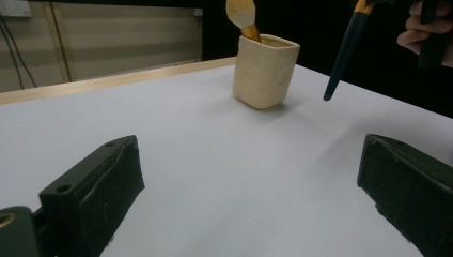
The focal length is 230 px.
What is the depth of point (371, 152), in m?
0.08
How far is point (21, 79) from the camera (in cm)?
116.5
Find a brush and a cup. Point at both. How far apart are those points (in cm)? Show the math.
Brush: at (240, 10), depth ≈ 34.1 cm
Cup: at (266, 59), depth ≈ 35.1 cm
Offset across the image ≈ 8.0 cm
Depth offset = 35.1 - 34.1 = 1.0 cm
Straight-line distance = sqrt(offset across the image^2 + depth offset^2) = sqrt(8.0^2 + 1.0^2) = 8.1 cm
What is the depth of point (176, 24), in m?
1.66
